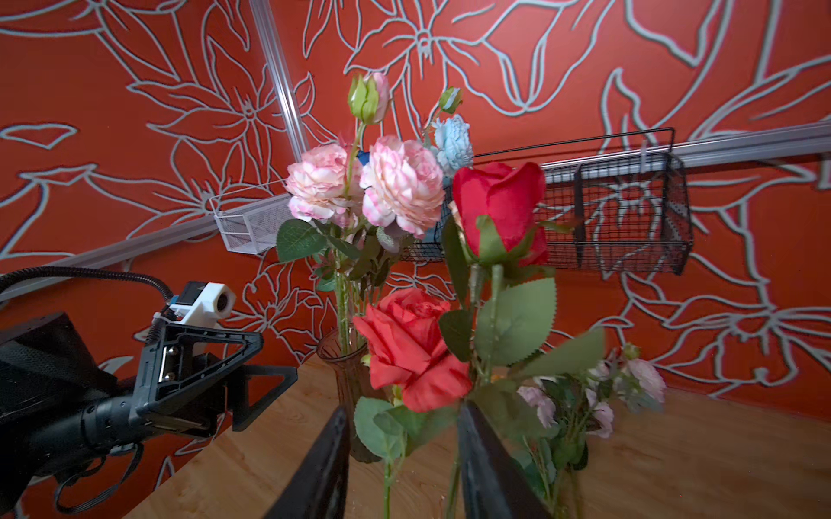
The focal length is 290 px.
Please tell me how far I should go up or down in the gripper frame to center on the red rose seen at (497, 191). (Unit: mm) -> The up/down move of the end effector in its own frame that lines it up with the red rose seen at (497, 191) is 42 mm up.
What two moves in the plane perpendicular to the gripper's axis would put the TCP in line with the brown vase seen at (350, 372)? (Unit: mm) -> Shift 85 mm to the left and 289 mm down.
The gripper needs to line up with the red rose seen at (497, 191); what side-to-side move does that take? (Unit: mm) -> Close to 54 mm to the right.
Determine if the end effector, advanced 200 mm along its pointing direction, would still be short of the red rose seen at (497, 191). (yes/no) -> No
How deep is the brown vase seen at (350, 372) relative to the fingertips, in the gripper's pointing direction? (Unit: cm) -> Roughly 27.7 cm ahead of the tips.
